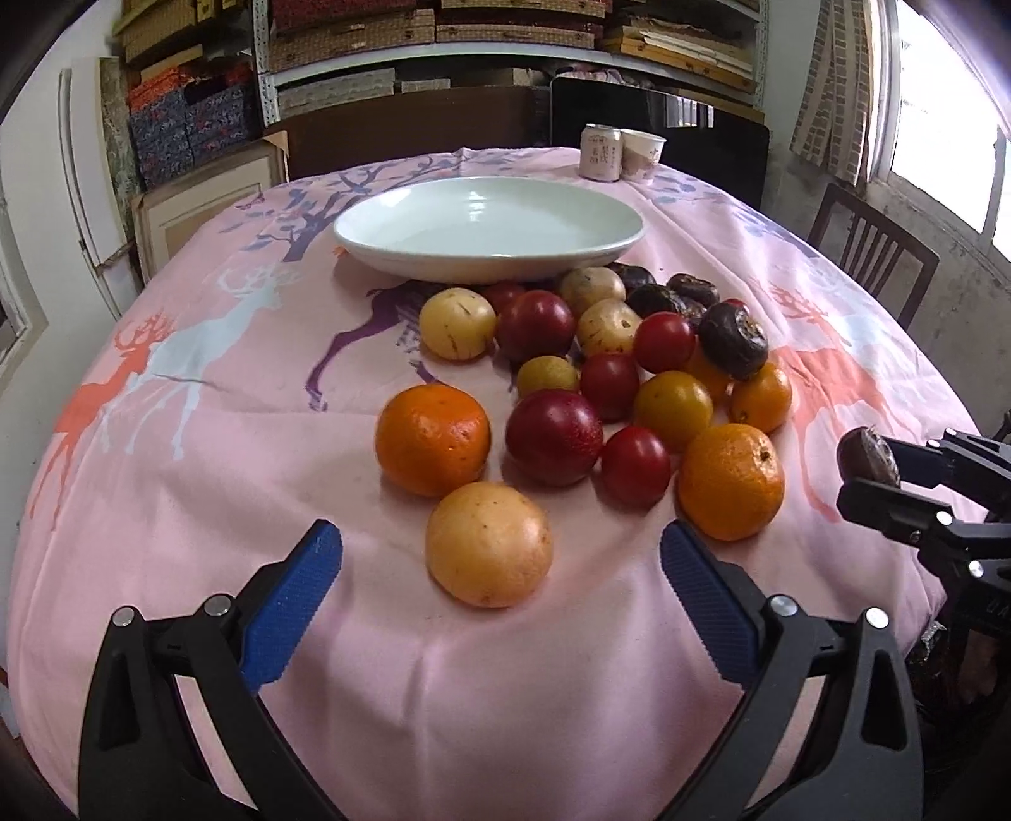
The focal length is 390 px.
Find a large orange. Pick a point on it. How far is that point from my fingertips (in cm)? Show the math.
Where the fingertips would meet: at (499, 517), depth ~ 13.1 cm
Large orange: at (433, 431), depth ~ 13.3 cm
Forward = object depth - fingertip depth = 13.3 - 13.1 = 0.2 cm
Right of the fingertips ~ -2.3 cm
Down from the fingertips ~ -2.9 cm
Distance = sqrt(forward**2 + right**2 + down**2) = sqrt(0.2**2 + (-2.3)**2 + (-2.9)**2) = 3.7 cm
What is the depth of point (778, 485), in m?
0.116
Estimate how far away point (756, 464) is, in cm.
11.8
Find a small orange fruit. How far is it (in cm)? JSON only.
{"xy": [732, 483], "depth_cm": 11.8}
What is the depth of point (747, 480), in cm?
11.6
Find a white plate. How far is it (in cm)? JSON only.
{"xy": [461, 229], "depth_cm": 32.1}
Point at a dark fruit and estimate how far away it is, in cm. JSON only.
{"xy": [732, 340], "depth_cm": 15.1}
